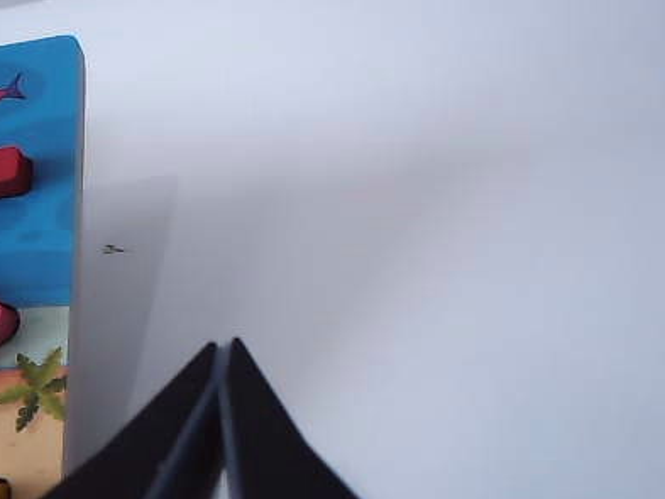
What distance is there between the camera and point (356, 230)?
28.1 cm

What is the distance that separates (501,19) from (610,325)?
18.1cm

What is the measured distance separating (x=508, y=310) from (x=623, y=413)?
0.147ft

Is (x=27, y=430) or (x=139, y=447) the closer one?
(x=139, y=447)

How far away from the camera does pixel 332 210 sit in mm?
290

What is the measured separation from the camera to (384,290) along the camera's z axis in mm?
259

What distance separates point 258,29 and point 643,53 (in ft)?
0.614

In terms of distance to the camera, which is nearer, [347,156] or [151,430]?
[151,430]

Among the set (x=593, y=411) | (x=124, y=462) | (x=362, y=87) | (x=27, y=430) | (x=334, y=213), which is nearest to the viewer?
(x=124, y=462)

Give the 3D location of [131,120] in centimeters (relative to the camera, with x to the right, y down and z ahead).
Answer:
(-9.7, -6.2, 36.2)

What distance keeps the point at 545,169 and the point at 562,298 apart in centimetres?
6.0

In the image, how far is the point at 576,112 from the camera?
0.304m

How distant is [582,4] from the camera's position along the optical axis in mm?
359

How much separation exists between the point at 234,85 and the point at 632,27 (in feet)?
0.581

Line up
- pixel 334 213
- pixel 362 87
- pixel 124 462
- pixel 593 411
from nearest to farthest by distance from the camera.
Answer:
pixel 124 462, pixel 593 411, pixel 334 213, pixel 362 87

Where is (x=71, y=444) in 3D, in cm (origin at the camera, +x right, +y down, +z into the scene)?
(-6.4, 4.8, 18.6)

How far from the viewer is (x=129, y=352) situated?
259 mm

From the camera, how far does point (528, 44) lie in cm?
34.3

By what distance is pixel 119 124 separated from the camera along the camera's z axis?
0.362 meters

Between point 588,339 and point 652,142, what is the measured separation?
0.092 metres

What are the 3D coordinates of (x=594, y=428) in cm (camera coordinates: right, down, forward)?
(6.9, 4.8, 21.4)

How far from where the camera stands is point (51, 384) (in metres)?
0.189

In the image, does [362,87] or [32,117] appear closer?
[32,117]
